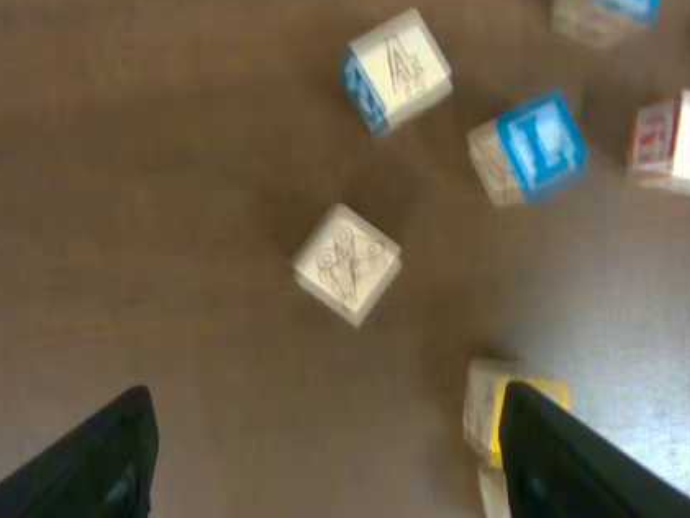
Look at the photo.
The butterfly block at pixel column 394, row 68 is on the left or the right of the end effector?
Right.
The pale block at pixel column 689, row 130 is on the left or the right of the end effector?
Right.
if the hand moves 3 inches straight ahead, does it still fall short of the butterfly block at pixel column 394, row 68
Yes.
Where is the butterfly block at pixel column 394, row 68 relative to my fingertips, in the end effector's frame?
Right: 1.0 inches / up: 1.4 inches / forward: 5.5 inches.
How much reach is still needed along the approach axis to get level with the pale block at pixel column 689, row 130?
5.7 inches.
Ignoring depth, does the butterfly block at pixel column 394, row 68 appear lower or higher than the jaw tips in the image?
Higher.
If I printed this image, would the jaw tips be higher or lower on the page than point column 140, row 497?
Higher.
